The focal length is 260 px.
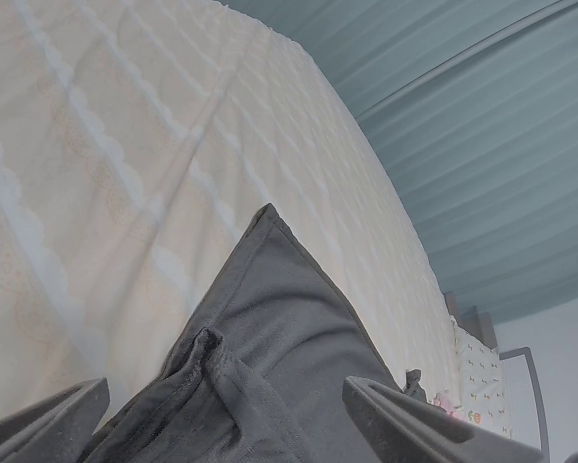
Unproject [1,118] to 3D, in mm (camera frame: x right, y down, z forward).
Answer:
(-167, -78, 88)

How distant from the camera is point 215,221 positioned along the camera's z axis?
203mm

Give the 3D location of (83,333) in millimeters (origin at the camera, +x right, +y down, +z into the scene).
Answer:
(-99, 49, 93)

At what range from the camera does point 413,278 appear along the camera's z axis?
786 millimetres

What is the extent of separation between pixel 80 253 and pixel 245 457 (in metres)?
0.163

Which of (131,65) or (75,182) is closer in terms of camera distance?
(75,182)

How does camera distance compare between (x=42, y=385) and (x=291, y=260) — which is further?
(x=291, y=260)

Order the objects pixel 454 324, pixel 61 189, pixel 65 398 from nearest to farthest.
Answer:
pixel 65 398
pixel 61 189
pixel 454 324

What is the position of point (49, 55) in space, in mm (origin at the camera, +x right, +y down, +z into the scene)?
(-180, -154, 128)

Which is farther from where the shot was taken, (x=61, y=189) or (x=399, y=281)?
(x=399, y=281)

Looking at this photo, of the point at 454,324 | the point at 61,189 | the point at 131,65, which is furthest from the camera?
the point at 454,324

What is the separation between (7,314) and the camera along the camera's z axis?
0.067 meters

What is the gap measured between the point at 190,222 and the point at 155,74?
17.8 cm

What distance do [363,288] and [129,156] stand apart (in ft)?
1.191

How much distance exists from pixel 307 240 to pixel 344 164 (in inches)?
13.99

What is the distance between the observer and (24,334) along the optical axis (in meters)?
0.070

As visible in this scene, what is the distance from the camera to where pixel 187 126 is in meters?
0.225

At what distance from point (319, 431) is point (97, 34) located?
44.3 cm

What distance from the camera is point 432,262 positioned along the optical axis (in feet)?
5.319

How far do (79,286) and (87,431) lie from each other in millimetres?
75

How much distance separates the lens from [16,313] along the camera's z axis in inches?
2.77

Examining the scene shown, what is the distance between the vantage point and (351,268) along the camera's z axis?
390 mm

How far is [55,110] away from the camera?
122 mm
